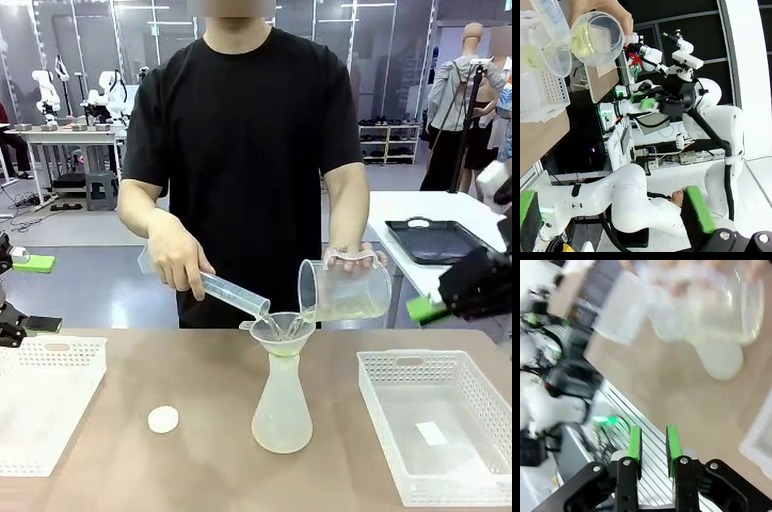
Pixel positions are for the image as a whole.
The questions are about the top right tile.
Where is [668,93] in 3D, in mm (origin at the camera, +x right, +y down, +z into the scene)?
(53, -78, 620)

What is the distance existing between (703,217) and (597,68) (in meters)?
1.960

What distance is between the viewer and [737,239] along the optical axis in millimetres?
107

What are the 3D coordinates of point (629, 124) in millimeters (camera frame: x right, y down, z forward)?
(-173, -11, 2690)

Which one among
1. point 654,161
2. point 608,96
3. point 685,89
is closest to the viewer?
point 685,89

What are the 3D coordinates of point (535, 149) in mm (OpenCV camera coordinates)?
(-303, 66, 674)

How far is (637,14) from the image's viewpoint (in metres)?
4.454

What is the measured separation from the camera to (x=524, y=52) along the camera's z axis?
0.395 meters

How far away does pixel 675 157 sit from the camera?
5.071 metres

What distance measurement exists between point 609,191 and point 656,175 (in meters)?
4.126

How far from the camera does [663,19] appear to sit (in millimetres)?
4469

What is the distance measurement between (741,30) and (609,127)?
3386mm

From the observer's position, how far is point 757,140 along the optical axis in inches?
182.53

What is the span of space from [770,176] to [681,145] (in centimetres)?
199.9

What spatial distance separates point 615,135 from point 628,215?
137.7 cm

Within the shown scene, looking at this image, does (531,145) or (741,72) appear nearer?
(531,145)

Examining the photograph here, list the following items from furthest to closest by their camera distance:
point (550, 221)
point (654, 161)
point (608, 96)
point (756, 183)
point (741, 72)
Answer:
point (654, 161) → point (741, 72) → point (756, 183) → point (608, 96) → point (550, 221)

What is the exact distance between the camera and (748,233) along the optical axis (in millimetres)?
2907

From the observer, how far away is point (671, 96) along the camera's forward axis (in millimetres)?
611

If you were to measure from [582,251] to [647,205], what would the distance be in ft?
1.801

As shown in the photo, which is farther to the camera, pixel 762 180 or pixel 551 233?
pixel 762 180

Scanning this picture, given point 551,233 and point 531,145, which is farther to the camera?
point 551,233

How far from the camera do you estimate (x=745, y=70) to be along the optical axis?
14.172 feet
